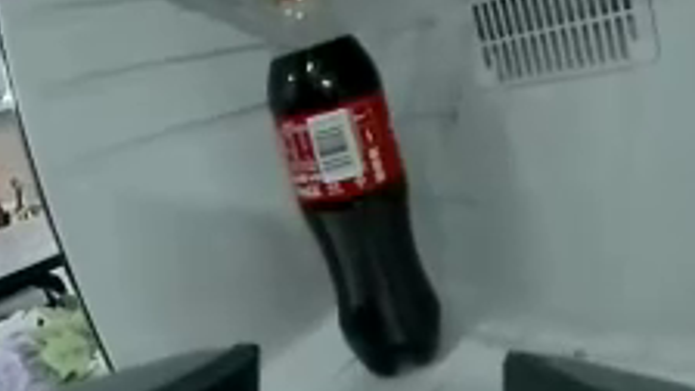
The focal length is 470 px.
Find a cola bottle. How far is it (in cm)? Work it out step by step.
Pixel: (352, 206)
Endpoints: (289, 177), (396, 146)
Size in the image = √((396 − 289)² + (177 − 146)²) = 111 px
Actual size ≈ 5.7 cm
Distance from the camera = focal length × actual size ÷ size in the image = 470 × 5.7 ÷ 111 = 24.1 cm
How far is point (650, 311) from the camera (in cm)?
24.2
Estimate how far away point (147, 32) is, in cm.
25.1
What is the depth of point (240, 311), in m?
0.279
